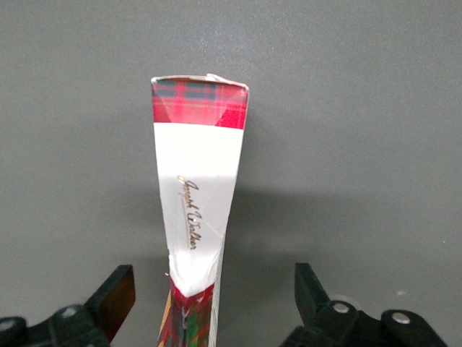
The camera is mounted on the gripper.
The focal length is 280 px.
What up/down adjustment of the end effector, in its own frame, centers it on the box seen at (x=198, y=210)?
For the arm to point straight at the box seen at (x=198, y=210), its up/down shift in the gripper's own frame is 4.5 cm up.
